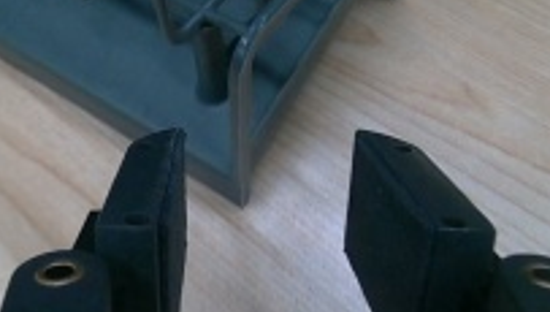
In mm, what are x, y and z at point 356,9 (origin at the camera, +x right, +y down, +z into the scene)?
(26, -47, 193)

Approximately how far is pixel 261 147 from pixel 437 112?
5.3 cm

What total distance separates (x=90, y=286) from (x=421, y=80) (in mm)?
135

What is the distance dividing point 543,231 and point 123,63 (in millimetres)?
117

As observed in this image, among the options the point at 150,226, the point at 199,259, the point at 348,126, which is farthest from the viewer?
the point at 348,126

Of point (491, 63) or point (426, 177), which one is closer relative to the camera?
point (426, 177)

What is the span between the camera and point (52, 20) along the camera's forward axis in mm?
165

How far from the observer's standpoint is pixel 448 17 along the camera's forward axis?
19.1 cm

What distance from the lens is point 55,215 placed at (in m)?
0.155

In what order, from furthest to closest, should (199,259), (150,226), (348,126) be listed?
(348,126) → (199,259) → (150,226)

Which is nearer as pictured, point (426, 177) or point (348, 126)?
point (426, 177)

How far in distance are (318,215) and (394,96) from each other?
4.5 centimetres

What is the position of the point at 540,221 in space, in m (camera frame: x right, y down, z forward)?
(0.067, 0.017, 0.156)

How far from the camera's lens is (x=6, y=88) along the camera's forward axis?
0.578ft

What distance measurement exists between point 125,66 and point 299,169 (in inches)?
2.15

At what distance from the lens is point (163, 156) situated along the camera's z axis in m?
0.090

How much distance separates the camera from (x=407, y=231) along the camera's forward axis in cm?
8.1

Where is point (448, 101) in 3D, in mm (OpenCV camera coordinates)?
(50, -16, 175)

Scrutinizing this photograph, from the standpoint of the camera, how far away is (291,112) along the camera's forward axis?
0.173m

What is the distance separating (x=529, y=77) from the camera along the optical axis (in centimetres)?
18.0

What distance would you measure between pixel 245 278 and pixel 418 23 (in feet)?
0.324

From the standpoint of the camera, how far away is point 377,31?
0.188 m
